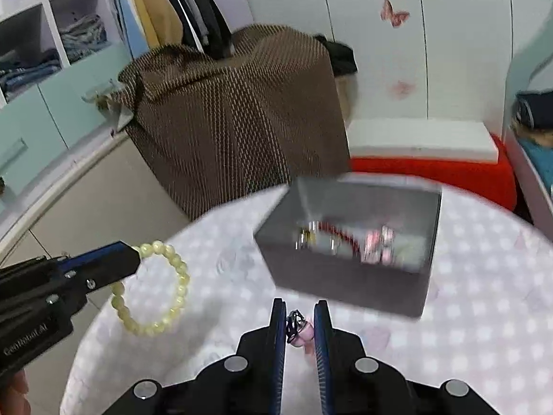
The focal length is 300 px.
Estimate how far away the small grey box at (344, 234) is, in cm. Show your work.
Physical size ≈ 11.0 cm
Endpoints: (335, 300), (353, 182)
Size in pixels = √((353 - 335)² + (300 - 182)²) = 119 px
Depth = focal length · physical size / size in pixels = 300 · 11.0 / 119 = 27.7 cm
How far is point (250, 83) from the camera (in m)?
0.590
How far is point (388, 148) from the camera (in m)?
1.045
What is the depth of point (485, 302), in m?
0.214
